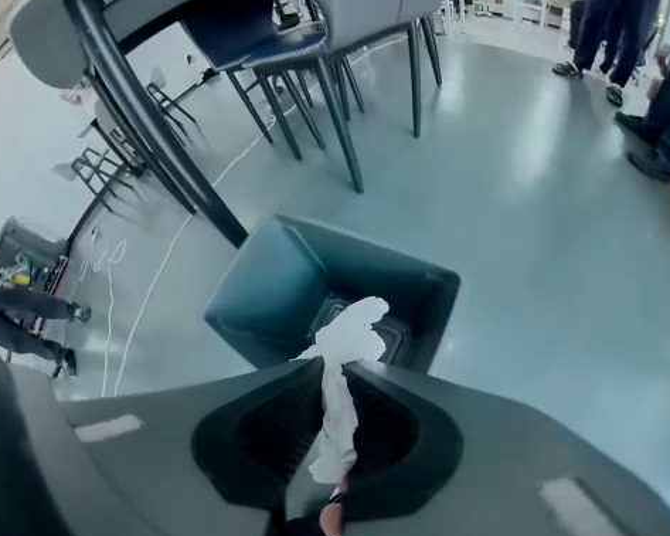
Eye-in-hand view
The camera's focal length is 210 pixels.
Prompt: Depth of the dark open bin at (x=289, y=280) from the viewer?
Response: Close to 356 millimeters.

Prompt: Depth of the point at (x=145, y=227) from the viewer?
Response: Close to 1020 millimeters.

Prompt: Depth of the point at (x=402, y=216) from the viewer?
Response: Close to 568 millimeters.

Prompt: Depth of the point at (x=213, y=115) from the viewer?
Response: Close to 1634 millimeters.

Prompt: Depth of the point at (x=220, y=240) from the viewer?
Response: Close to 757 millimeters.

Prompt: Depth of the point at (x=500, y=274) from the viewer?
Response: Close to 429 millimeters.

